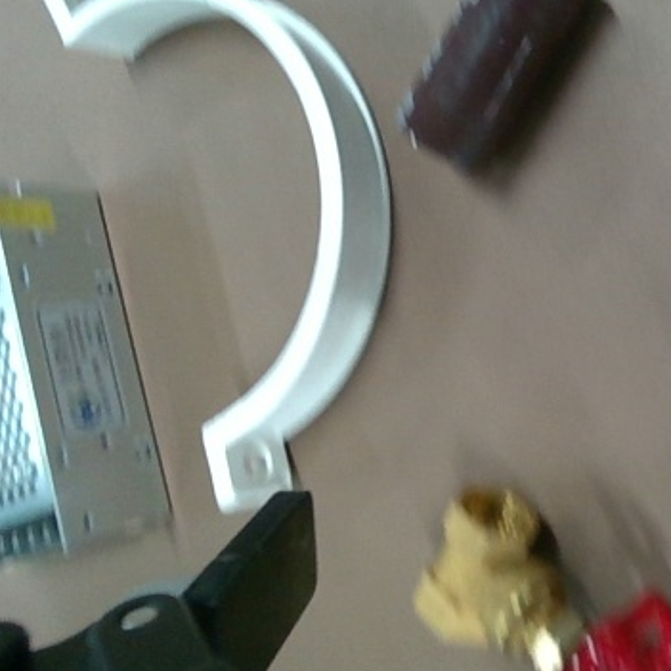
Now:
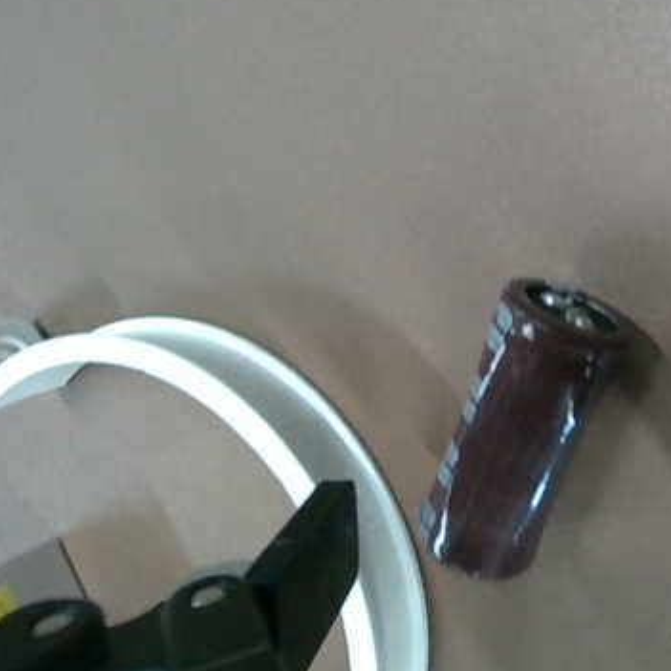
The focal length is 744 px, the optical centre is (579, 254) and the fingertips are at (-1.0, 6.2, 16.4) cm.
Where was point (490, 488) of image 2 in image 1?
[463, 75]
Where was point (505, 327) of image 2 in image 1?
out of view
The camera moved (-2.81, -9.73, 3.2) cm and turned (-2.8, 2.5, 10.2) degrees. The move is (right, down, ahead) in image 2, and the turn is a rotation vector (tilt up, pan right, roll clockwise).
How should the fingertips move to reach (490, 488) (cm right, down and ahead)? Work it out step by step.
Match in image 1: (463, 75)
Lens distortion: small
With the camera's turn undone = (463, 75) rotated by (2.8, -2.5, -10.2) degrees = (394, 61)
Disparity in y = 61 - 488 = -427 px
Pixels from centre = 61 - 254 = -193 px
Depth = (focal length × move down - pixels from centre × move ahead) / disparity = (744 × (-9.73) - (-193) × 3.2) / (-427) = (-7239.12 - (-617.6)) / (-427) = -6621.52 / (-427) = 15.5 cm
Right of the camera = (x - centre x) × depth / focal length = (490 - 579) × 15.5 / 744 = -1.9 cm
Down from the camera = (y - centre y) × depth / focal length = (488 - 254) × 15.5 / 744 = 4.9 cm
From the fingertips = (right, down, depth) - fingertips = (-1.9, 4.9, 15.5) - (-1.0, 6.2, 16.4) = (-0.9, -1.3, -0.9) cm
If I closed now, would that point be between the fingertips? maybe
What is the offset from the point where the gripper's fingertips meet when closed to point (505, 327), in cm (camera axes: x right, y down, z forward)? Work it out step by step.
Match in image 1: out of view, so can't triangulate
Estimated depth ≈ 15.2 cm
Right of the camera = (x - centre x) × depth / focal length = (505 - 579) × 15.2 / 744 = -1.5 cm
Down from the camera = (y - centre y) × depth / focal length = (327 - 254) × 15.2 / 744 = 1.5 cm
From the fingertips = (right, down, depth) - fingertips = (-1.5, 1.5, 15.2) - (-1.0, 6.2, 16.4) = (-0.5, -4.7, -1.2) cm
If I closed now, would that point be between the fingertips? no
